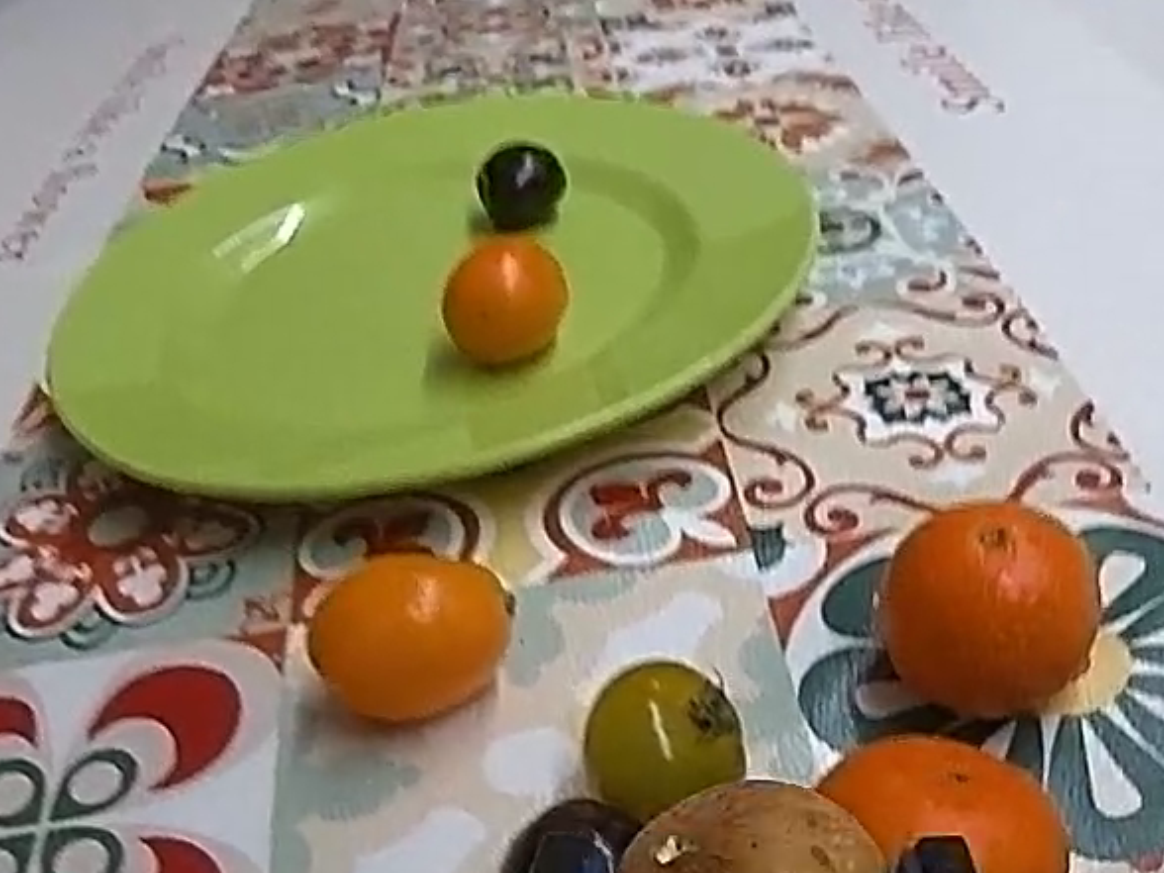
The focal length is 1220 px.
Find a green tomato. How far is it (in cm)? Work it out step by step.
Pixel: (664, 737)
Edge pixels: (582, 769), (729, 701)
Size in pixels = √((729 − 582)² + (769 − 701)²) = 162 px
Actual size ≈ 2.6 cm
Depth = focal length × actual size ÷ size in pixels = 1220 × 2.6 ÷ 162 = 19.6 cm
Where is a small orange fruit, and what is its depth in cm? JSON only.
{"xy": [410, 634], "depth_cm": 20.7}
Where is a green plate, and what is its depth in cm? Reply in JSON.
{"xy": [291, 327], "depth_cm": 32.1}
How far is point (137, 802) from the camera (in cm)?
20.7
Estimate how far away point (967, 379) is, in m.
0.298
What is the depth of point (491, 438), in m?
0.256
